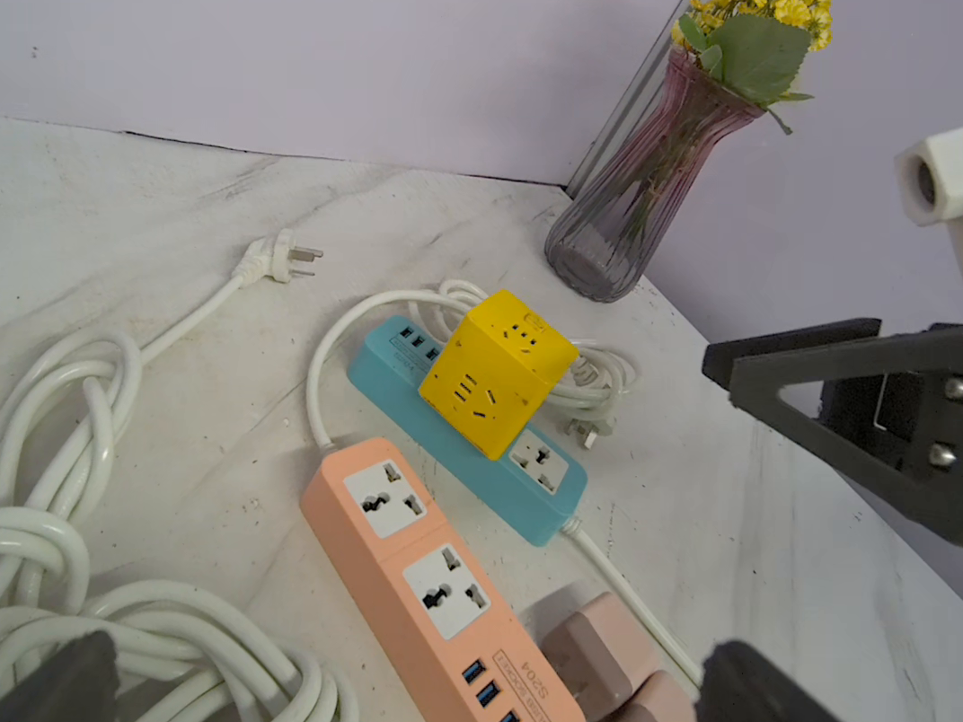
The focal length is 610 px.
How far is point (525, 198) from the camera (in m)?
0.747
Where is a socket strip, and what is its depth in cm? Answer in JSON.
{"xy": [505, 719], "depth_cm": 25.0}
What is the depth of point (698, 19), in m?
0.504
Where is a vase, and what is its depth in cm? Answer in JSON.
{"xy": [601, 244], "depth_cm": 60.8}
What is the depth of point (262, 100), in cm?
50.9
